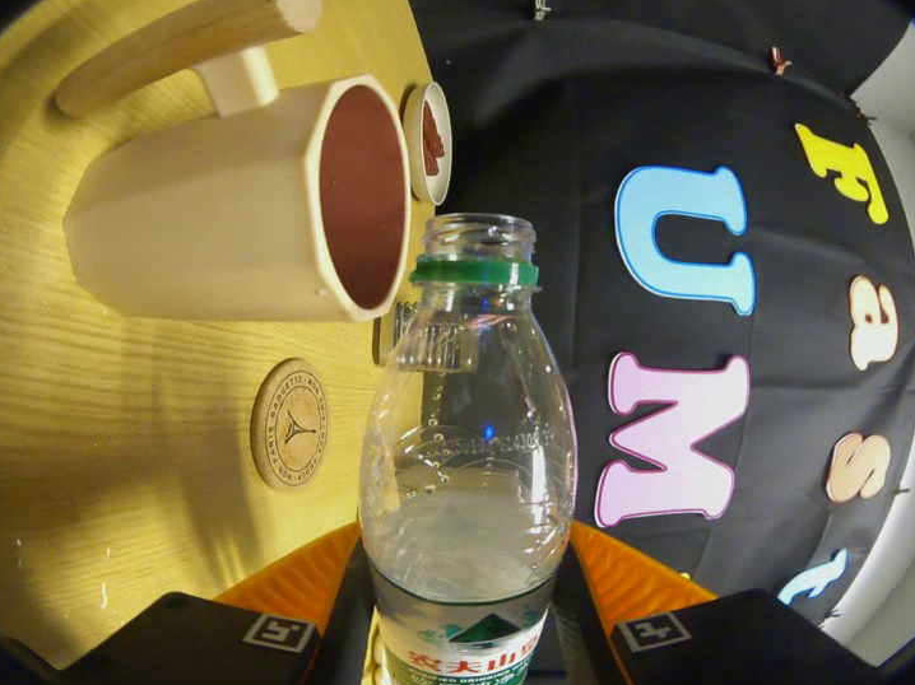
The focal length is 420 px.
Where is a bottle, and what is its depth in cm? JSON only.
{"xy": [472, 433], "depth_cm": 9.4}
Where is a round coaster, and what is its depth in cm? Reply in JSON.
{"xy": [289, 405], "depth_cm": 20.1}
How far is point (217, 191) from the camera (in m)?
0.057
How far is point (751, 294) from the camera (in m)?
0.660
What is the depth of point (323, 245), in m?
0.062
